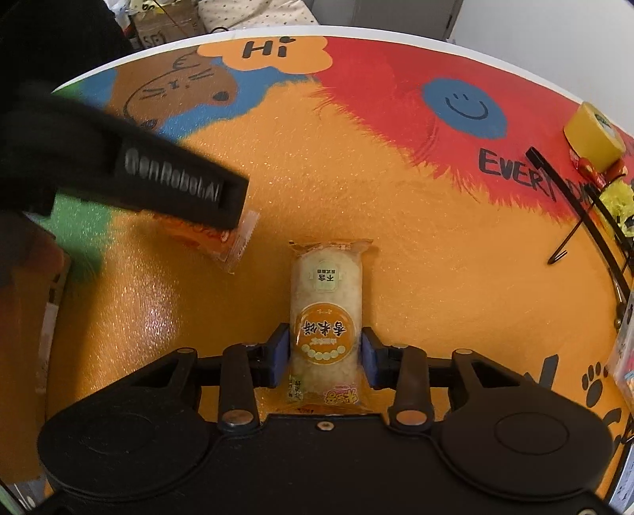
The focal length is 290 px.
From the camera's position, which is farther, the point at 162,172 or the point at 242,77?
the point at 242,77

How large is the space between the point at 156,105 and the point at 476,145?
30.5 centimetres

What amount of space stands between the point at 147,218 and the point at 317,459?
0.20 metres

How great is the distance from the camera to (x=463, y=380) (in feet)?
0.23

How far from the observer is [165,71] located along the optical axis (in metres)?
0.25

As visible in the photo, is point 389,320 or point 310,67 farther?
point 310,67

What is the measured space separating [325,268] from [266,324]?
0.183 feet

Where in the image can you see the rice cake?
(326, 313)

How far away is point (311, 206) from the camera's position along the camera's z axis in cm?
19.5

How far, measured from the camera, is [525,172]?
21.9 centimetres

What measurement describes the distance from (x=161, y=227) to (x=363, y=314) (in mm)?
149

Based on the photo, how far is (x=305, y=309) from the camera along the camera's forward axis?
13.5 cm

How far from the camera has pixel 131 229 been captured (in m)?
0.18

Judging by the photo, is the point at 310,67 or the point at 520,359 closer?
the point at 520,359

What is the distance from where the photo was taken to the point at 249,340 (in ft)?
0.55

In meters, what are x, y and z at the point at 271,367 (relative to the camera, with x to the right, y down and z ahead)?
(-0.019, 0.037, 0.098)

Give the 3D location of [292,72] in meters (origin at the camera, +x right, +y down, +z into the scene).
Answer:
(-0.033, -0.182, 0.243)

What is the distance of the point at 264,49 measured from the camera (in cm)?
25.8
